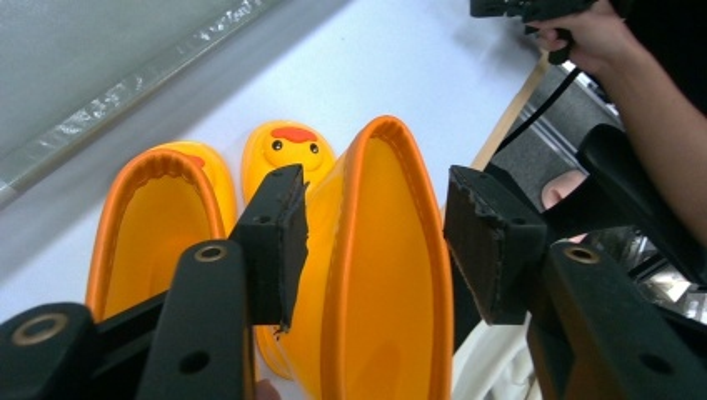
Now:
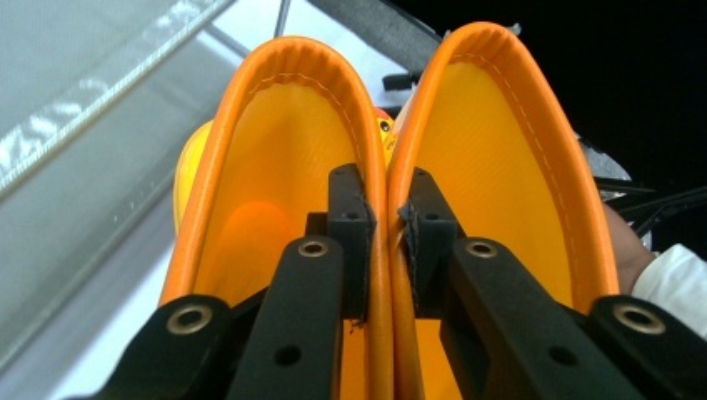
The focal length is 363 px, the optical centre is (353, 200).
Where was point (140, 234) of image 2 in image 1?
[216, 57]
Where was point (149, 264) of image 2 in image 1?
[221, 88]
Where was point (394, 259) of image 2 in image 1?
moved
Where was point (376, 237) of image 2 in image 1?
moved
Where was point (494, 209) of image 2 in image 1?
out of view
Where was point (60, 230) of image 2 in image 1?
[135, 32]
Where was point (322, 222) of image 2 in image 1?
on the gripper
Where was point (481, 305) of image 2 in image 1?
on the gripper
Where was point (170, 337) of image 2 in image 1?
on the gripper
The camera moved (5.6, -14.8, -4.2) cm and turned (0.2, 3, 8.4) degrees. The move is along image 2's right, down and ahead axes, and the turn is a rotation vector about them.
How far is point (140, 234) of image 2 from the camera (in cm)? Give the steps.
Same point in image 1: (216, 57)
Lens distortion: small
Without the rotation = (216, 57) rotated by (-0.2, -3, -8.4) degrees = (174, 79)
Disparity in y = 79 - 234 = -155 px
Pixels from centre = 79 - 200 = -121 px
Depth = (focal length * move down - pixels from centre * move ahead) / disparity = (363 * (-14.8) - (-121) * (-4.2)) / (-155) = (-5372.4 - 508.2) / (-155) = -5880.6 / (-155) = 37.9 cm
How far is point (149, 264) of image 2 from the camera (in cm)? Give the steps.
Same point in image 1: (221, 88)
Lens distortion: small
Without the rotation = (221, 88) rotated by (-0.2, -3, -8.4) degrees = (184, 109)
Disparity in y = 109 - 264 = -155 px
Pixels from centre = 109 - 200 = -91 px
Depth = (focal length * move down - pixels from centre * move ahead) / disparity = (363 * (-14.8) - (-91) * (-4.2)) / (-155) = (-5372.4 - 382.2) / (-155) = -5754.6 / (-155) = 37.1 cm
